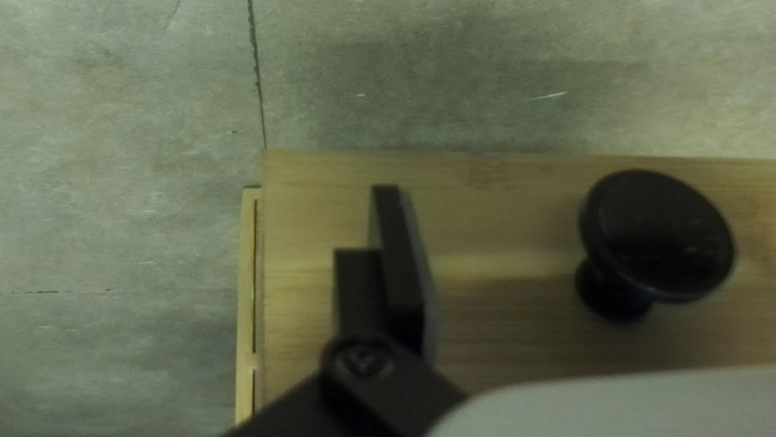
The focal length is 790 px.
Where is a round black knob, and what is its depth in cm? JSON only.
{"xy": [658, 241], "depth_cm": 16.0}
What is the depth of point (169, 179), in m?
0.347
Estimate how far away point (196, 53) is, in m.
0.280
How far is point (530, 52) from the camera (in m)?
0.285
